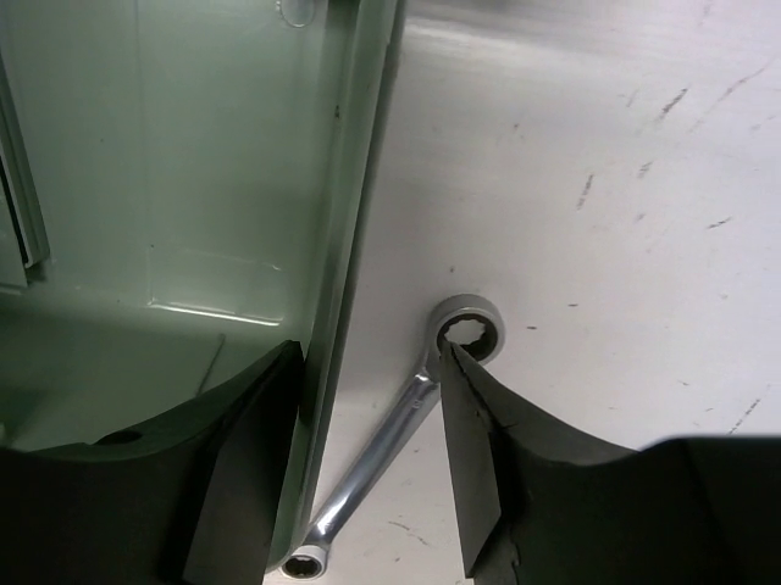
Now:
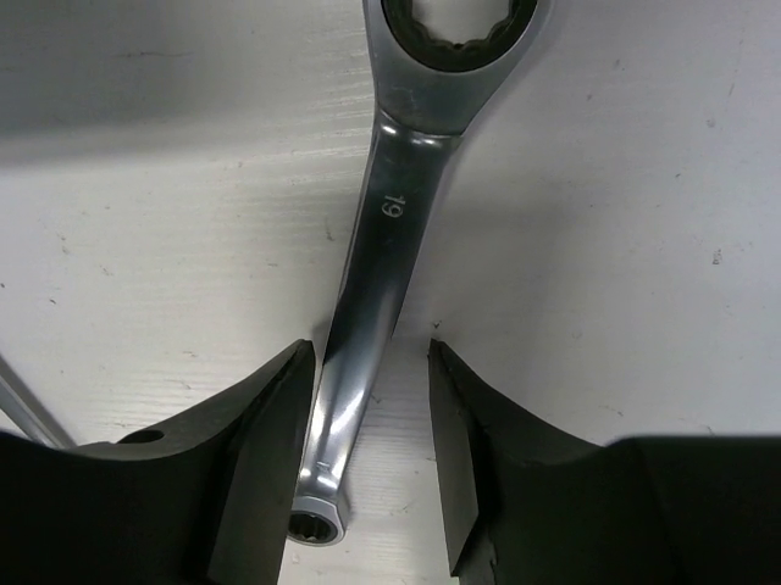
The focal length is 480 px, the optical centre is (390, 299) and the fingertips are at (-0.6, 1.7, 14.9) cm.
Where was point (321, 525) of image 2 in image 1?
[309, 565]
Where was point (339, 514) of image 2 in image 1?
[324, 555]
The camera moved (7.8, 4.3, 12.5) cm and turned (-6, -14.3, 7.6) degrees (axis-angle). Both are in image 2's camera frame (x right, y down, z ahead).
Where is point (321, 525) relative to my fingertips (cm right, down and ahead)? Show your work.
Same point in image 1: (309, 565)
Lens distortion: small
Without the rotation = (309, 565) rotated by (6, 14.3, -7.6) degrees = (461, 502)
Shift in x = 461 - 321 = 140 px
Pixels from centre = 461 - 390 = 71 px
Depth = (focal length * move right - pixels from centre * move ahead) / shift = (480 * 7.8 - 71 * 12.5) / 140 = (3744 - 887.5) / 140 = 2856.5 / 140 = 20.4 cm
Right of the camera = (x - centre x) * depth / focal length = (321 - 390) * 20.4 / 480 = -2.9 cm
Down from the camera = (y - centre y) * depth / focal length = (525 - 299) * 20.4 / 480 = 9.6 cm
From the fingertips = (right, down, depth) - fingertips = (-2.9, 9.6, 20.4) - (-0.6, 1.7, 14.9) = (-2.3, 7.9, 5.5) cm
Between the fingers? no
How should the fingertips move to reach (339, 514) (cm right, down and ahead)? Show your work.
Same point in image 1: (324, 555)
Lens distortion: small
Without the rotation = (324, 555) rotated by (6, 14.3, -7.6) degrees = (474, 493)
Shift in x = 474 - 339 = 135 px
Pixels from centre = 474 - 390 = 84 px
Depth = (focal length * move right - pixels from centre * move ahead) / shift = (480 * 7.8 - 84 * 12.5) / 135 = (3744 - 1050) / 135 = 2694 / 135 = 20.0 cm
Right of the camera = (x - centre x) * depth / focal length = (339 - 390) * 20.0 / 480 = -2.1 cm
Down from the camera = (y - centre y) * depth / focal length = (514 - 299) * 20.0 / 480 = 9.0 cm
From the fingertips = (right, down, depth) - fingertips = (-2.1, 9.0, 20.0) - (-0.6, 1.7, 14.9) = (-1.5, 7.3, 5.1) cm
Between the fingers? no
